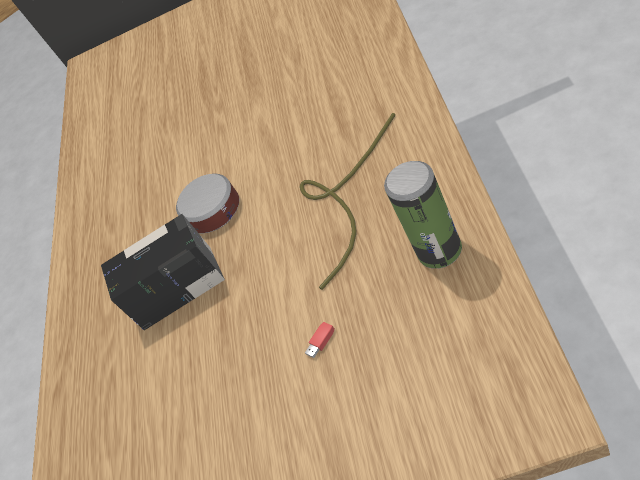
From the camera's point of view, is the box near (161, 272) or the spot at pixel (619, 80) farther away? Tell me briefly.
The spot at pixel (619, 80), by depth.
From the camera's point of view, is the spot at pixel (381, 209) or the can near (423, 214) farther away? Tell me briefly.
The spot at pixel (381, 209), by depth.
From the camera's point of view, is the spot at pixel (89, 58) or the plug near (319, 339) farther away? Tell me briefly.
The spot at pixel (89, 58), by depth.
From the camera's point of view, is the spot at pixel (263, 217) or the spot at pixel (628, 217) farther away? Tell me briefly.
The spot at pixel (628, 217), by depth.
